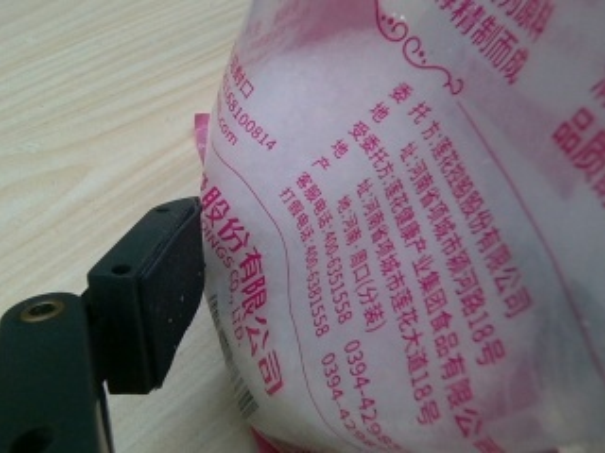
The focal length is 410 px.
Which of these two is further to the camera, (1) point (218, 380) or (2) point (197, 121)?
(2) point (197, 121)

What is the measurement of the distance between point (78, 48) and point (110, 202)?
0.349ft

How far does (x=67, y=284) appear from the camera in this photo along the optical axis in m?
0.136

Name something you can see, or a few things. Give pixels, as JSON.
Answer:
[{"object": "bag", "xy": [435, 206]}]

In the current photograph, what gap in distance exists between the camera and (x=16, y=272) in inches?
5.41

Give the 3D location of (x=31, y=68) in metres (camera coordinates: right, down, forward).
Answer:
(-0.131, -0.076, 0.198)

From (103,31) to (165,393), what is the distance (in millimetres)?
193

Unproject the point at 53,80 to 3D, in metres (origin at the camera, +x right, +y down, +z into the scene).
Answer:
(-0.117, -0.069, 0.194)

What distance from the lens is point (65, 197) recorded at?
6.13 inches

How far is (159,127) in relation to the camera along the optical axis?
17.8 cm

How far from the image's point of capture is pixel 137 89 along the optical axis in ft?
0.630

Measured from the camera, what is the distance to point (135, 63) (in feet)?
0.666

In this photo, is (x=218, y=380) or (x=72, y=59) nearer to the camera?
(x=218, y=380)

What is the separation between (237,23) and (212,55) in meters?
0.033

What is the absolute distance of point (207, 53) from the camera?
0.689ft

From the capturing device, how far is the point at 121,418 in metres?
0.114

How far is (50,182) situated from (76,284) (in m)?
0.049

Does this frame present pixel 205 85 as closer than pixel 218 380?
No
